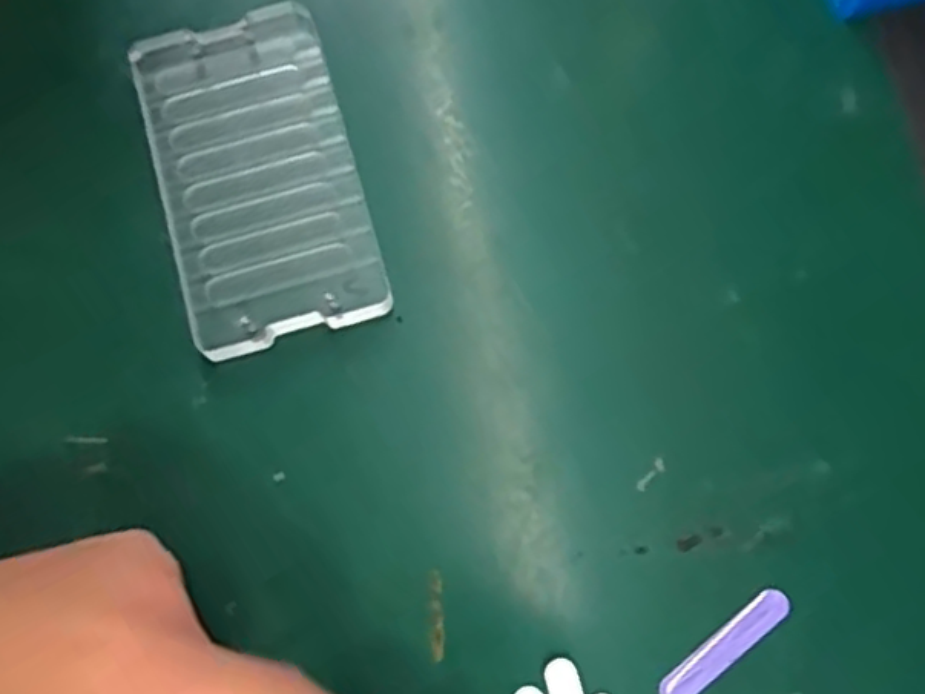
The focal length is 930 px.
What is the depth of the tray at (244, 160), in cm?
33.3
